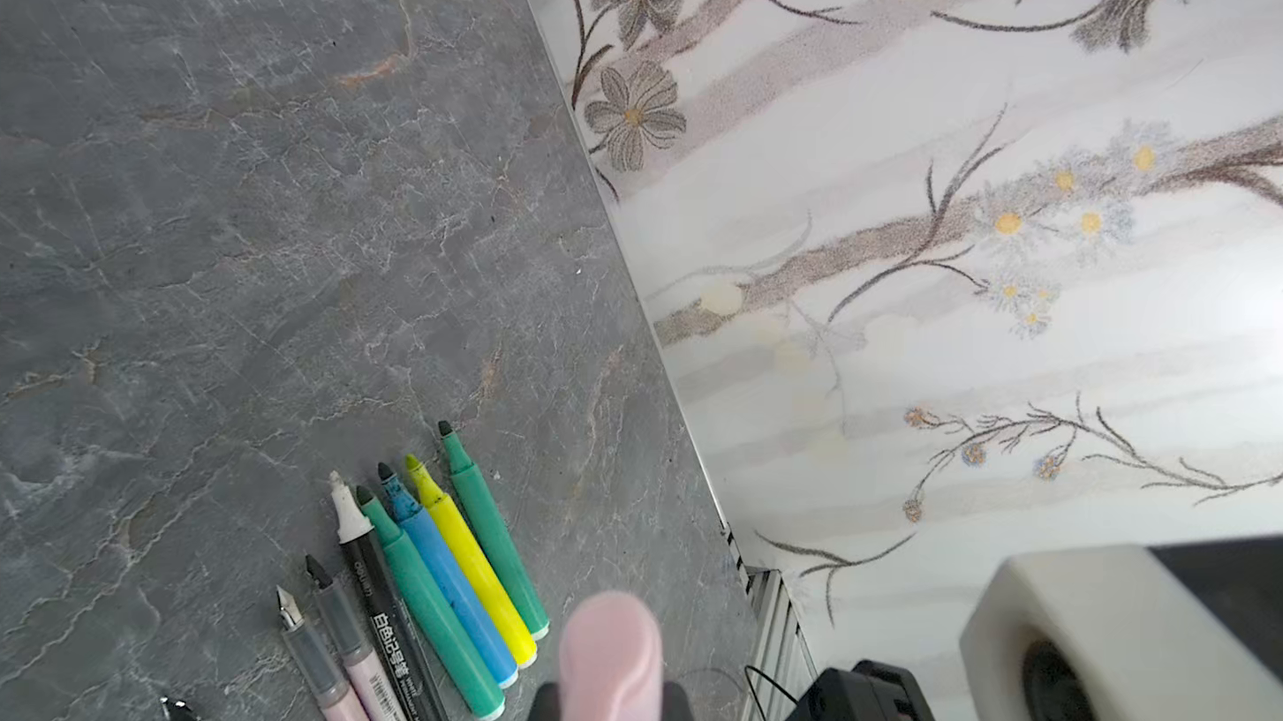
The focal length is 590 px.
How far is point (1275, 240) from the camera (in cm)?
46.4
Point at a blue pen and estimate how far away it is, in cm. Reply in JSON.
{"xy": [403, 507], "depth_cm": 26.7}
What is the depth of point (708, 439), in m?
0.70
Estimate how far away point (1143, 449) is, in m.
0.54
